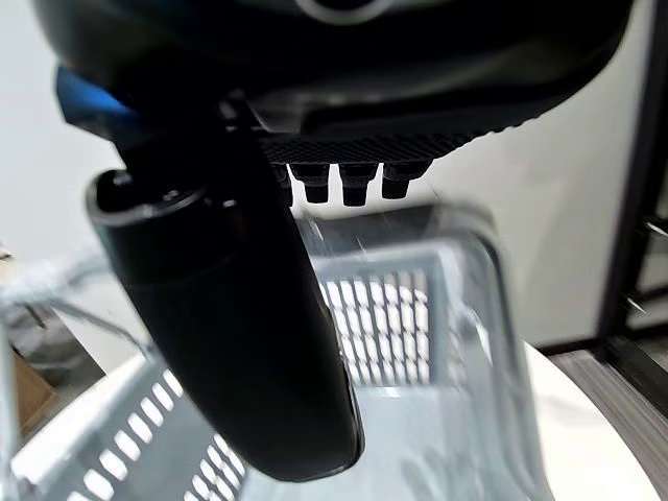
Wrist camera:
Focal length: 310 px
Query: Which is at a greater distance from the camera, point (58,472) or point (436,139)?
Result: point (58,472)
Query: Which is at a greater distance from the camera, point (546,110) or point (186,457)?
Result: point (186,457)
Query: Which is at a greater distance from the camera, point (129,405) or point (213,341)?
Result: point (129,405)
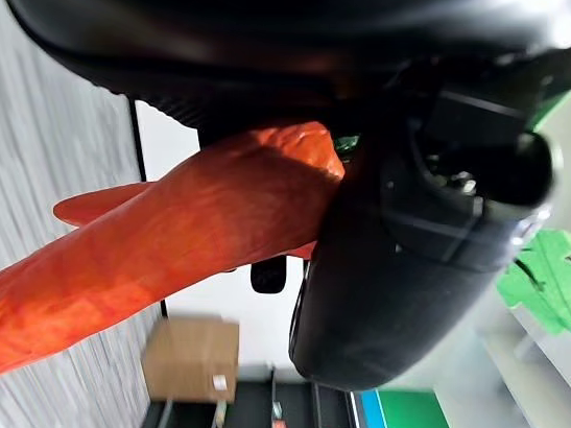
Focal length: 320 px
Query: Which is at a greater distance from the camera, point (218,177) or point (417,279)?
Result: point (218,177)
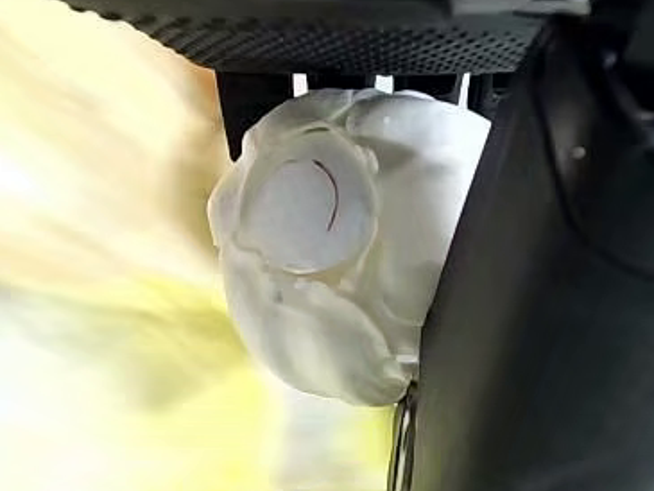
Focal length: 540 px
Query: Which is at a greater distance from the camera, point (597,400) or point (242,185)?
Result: point (242,185)
